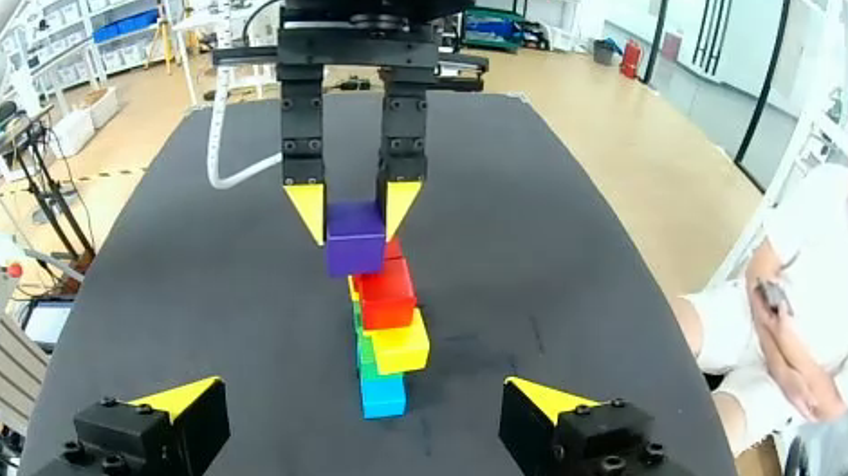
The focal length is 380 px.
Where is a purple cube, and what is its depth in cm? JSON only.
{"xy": [356, 231], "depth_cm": 19.9}
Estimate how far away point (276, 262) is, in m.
0.39
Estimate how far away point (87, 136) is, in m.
2.25
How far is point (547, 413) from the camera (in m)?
0.08
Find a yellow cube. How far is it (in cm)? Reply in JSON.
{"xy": [399, 348], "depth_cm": 22.1}
